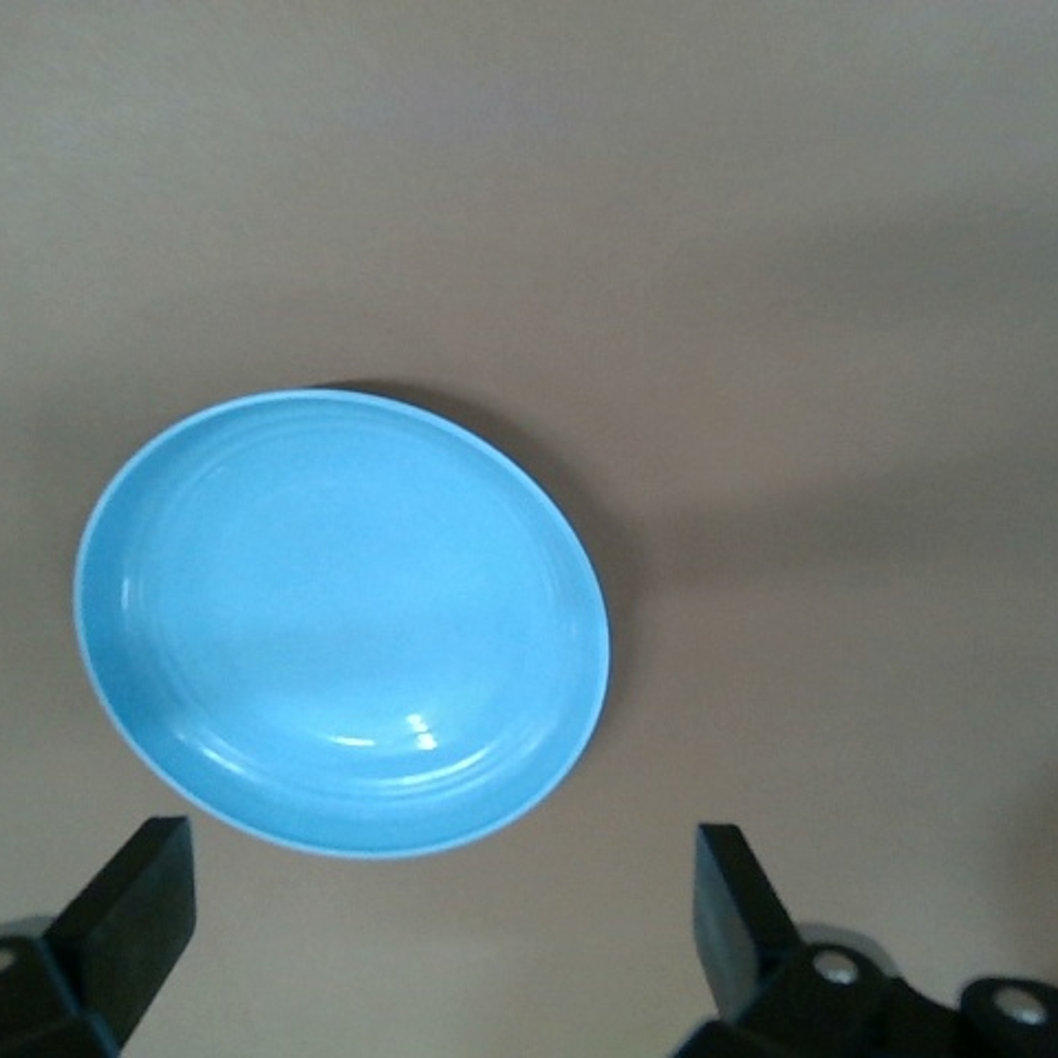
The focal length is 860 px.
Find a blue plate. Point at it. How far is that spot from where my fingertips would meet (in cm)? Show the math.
Where the fingertips would meet: pixel (452, 843), depth ≈ 16.4 cm
Blue plate: pixel (342, 611), depth ≈ 33.0 cm
Forward = object depth - fingertip depth = 33.0 - 16.4 = 16.6 cm
Right of the fingertips ≈ -5.3 cm
Down from the fingertips ≈ -2.9 cm
Straight-line distance = sqrt(forward^2 + right^2 + down^2) = sqrt(16.6^2 + (-5.3)^2 + (-2.9)^2) = 17.7 cm
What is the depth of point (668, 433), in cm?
30.3
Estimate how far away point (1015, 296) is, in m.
0.277
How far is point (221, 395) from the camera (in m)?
0.307
